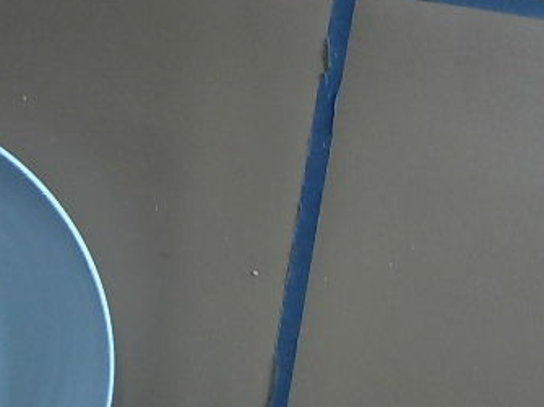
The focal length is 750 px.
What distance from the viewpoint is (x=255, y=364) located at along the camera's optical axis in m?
0.359

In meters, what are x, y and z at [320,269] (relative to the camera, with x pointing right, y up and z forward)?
(0.023, -0.031, 0.351)

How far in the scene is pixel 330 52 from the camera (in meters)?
0.334

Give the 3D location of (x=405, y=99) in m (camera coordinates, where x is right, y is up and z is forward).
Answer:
(0.061, 0.047, 0.337)

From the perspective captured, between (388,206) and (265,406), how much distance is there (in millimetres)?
110

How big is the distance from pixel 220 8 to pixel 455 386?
0.207m

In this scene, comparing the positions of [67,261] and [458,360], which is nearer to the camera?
[67,261]

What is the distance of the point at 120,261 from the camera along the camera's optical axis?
352 mm

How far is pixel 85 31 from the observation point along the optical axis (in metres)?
0.334

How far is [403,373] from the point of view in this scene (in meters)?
0.359

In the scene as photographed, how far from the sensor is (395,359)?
1.174 feet

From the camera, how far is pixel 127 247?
0.351 meters

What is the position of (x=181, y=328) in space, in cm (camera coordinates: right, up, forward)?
(-4.2, -5.7, 35.7)

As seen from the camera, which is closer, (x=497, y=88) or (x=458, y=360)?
(x=497, y=88)

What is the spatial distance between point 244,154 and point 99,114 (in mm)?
68

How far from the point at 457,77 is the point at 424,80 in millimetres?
15

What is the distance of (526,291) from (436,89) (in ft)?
0.340

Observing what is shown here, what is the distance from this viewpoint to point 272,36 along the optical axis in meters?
0.333

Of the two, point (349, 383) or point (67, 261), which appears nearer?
point (67, 261)

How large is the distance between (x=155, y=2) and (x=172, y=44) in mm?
20

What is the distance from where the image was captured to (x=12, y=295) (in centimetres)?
34.9
